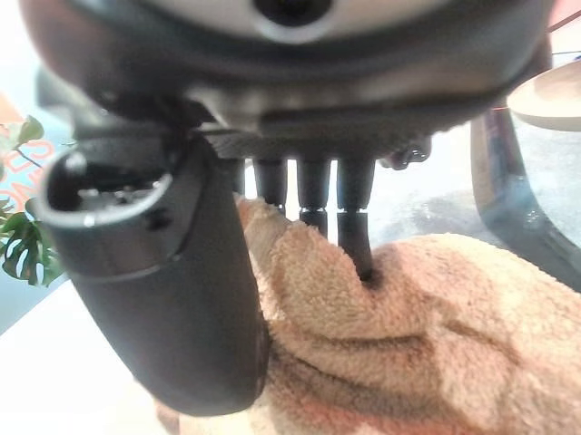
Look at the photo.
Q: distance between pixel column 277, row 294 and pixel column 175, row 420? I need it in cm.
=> about 9.7 centimeters
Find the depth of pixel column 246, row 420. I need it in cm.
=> about 7.3 centimeters
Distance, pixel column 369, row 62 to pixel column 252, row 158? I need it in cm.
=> about 5.4 centimeters
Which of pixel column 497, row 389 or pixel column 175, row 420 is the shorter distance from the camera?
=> pixel column 497, row 389
